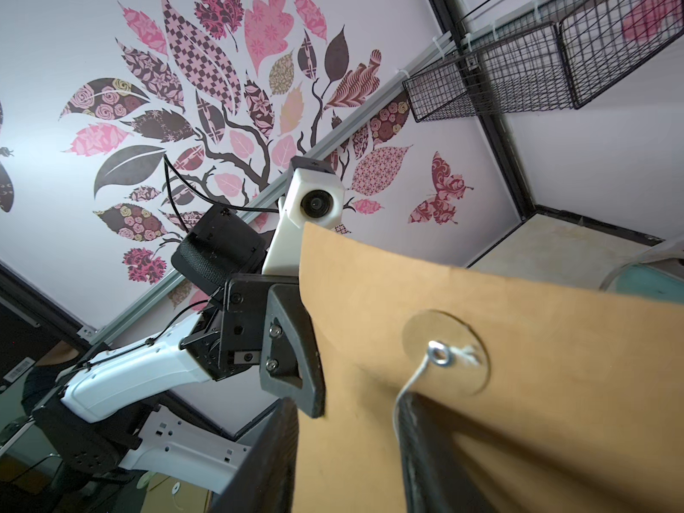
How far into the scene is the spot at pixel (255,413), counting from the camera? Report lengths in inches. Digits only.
33.1
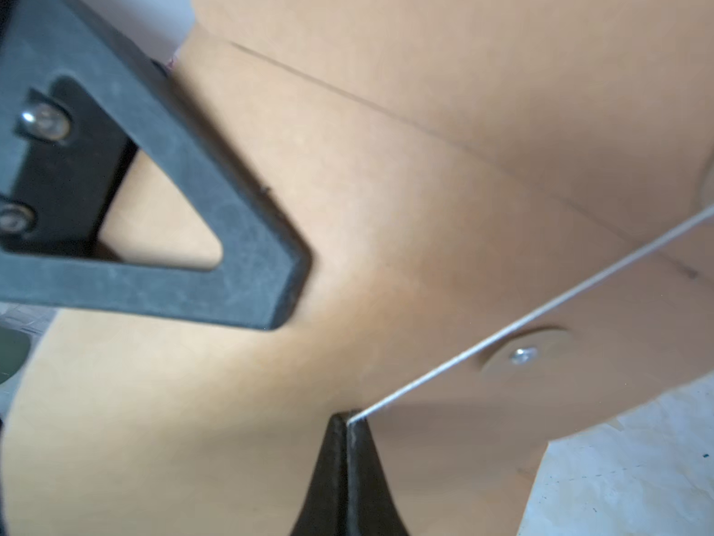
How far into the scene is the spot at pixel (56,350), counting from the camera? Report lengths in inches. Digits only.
2.9
